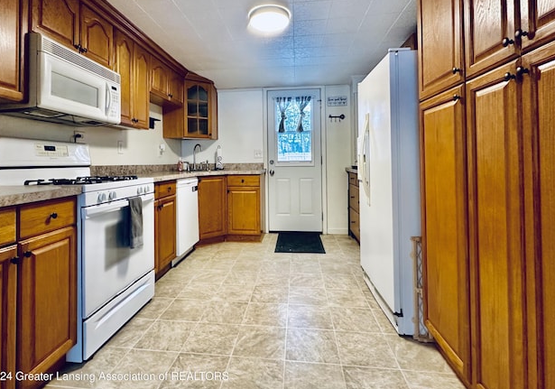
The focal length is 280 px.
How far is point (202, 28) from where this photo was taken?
2.33m

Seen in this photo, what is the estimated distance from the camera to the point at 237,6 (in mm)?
2021

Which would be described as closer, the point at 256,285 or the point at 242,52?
the point at 256,285

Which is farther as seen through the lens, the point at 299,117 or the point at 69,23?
the point at 299,117

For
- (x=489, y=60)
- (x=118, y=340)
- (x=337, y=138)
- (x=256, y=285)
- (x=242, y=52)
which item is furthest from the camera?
(x=337, y=138)

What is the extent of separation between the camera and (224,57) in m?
2.96

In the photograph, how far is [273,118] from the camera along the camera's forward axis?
4.14m

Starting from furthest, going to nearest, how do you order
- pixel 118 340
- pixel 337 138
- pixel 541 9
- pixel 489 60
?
pixel 337 138
pixel 118 340
pixel 489 60
pixel 541 9

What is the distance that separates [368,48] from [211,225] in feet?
8.72

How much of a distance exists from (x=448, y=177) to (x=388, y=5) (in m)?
1.60

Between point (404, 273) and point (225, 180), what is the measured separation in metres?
2.55

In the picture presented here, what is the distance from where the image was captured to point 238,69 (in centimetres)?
332

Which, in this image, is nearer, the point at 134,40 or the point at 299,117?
the point at 134,40

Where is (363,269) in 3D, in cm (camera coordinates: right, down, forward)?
(73, 63, 236)

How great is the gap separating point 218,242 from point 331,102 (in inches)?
101

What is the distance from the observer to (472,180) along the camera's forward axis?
101 centimetres

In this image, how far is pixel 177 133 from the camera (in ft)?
11.8

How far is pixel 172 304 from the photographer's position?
1.98m

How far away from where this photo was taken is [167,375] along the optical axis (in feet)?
4.25

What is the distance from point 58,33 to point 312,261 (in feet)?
8.78

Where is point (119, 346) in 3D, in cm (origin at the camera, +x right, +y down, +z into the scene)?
(-86, 83, 151)

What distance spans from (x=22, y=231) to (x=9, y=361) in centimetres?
47

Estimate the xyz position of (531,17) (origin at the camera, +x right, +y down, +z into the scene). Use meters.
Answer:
(0.69, -0.48, 0.75)
